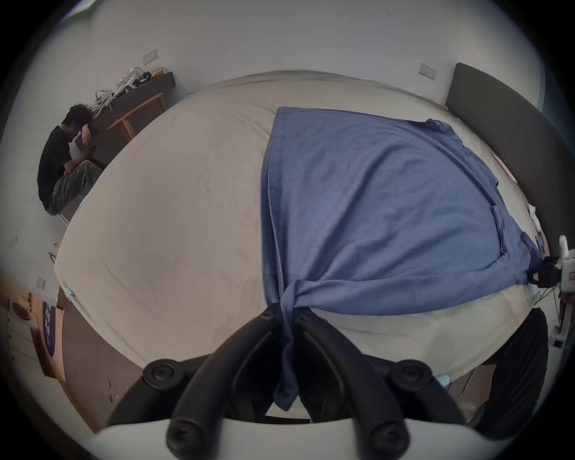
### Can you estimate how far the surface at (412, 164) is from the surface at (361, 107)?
32.2 cm

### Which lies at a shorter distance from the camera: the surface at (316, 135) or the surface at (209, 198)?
the surface at (209, 198)

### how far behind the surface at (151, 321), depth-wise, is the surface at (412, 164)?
11.1 cm

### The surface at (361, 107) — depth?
42.2 cm

